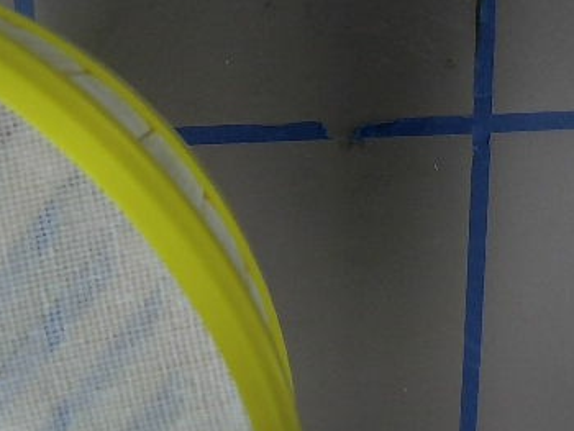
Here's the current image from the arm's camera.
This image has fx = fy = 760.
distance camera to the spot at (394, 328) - 44 centimetres
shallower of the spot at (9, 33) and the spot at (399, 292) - the spot at (9, 33)
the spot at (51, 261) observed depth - 14 centimetres
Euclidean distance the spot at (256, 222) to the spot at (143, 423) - 27 centimetres
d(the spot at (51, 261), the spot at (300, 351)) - 31 centimetres
